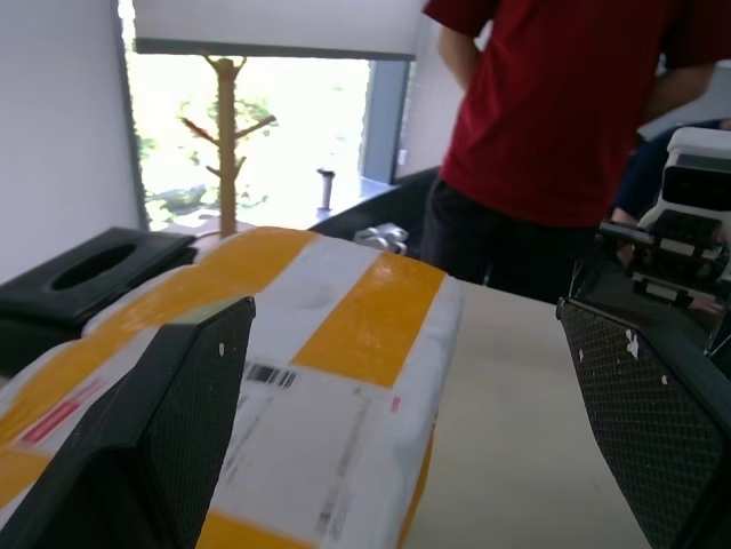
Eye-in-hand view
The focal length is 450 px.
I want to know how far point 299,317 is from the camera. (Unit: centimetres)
24 cm
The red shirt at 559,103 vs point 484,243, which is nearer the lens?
the red shirt at 559,103
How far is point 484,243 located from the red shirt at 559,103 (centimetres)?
31 cm
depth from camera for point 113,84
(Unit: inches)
35 in
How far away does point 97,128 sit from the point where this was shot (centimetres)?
88 cm
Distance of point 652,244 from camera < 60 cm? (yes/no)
yes
